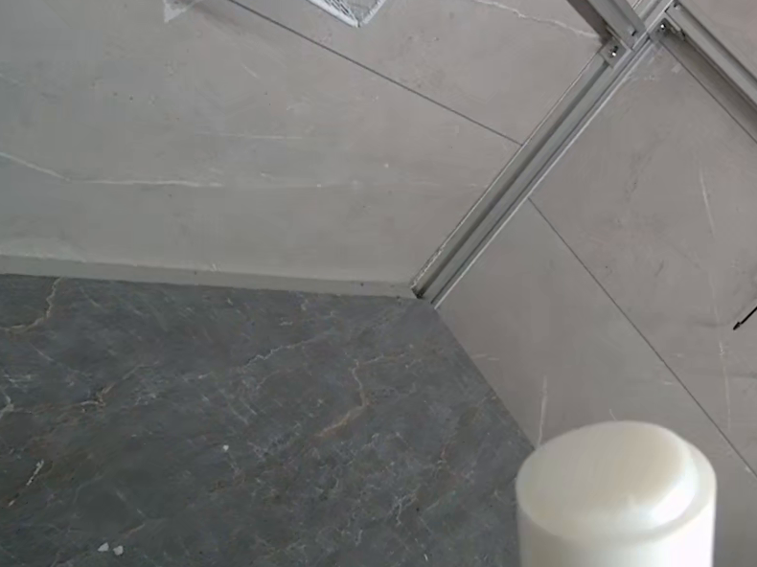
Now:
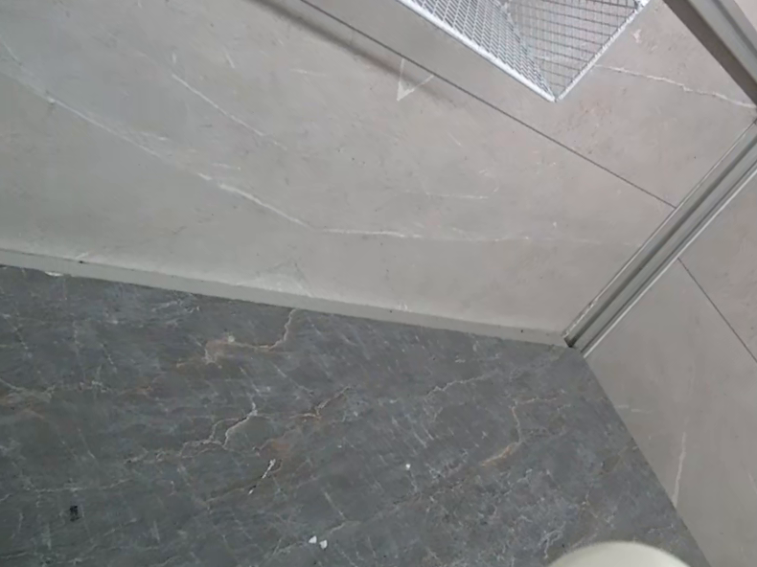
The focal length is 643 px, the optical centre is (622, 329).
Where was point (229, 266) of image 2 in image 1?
out of view
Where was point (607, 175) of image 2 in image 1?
[441, 111]
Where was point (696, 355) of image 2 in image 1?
[552, 298]
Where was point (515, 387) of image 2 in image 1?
[355, 346]
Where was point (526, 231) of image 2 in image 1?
[353, 174]
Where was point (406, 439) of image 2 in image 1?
[223, 417]
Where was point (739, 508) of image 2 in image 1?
hidden
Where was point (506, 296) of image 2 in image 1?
[338, 247]
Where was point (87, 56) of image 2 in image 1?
out of view
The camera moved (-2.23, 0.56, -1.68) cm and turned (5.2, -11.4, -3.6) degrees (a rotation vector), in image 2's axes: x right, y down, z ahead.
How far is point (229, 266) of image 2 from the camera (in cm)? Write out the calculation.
Same point in image 1: out of view, so can't triangulate
Depth by eye: about 53.3 cm
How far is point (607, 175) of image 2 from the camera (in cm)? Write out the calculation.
Same point in image 1: (441, 111)
Lens distortion: small, but non-square pixels can throw off triangulation
Depth by eye: about 73.8 cm
